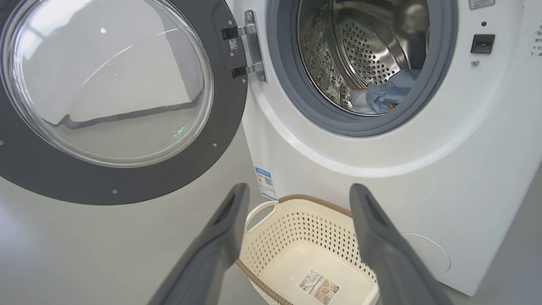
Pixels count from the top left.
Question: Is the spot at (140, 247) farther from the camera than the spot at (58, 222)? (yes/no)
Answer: No.

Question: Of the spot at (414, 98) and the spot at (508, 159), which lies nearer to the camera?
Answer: The spot at (508, 159).

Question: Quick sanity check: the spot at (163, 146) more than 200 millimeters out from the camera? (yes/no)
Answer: Yes.

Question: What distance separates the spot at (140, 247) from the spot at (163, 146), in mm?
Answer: Approximately 398 millimeters.

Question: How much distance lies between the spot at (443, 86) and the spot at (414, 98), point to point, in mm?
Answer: Approximately 40 millimeters.

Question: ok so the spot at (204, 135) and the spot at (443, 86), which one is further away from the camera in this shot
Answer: The spot at (204, 135).

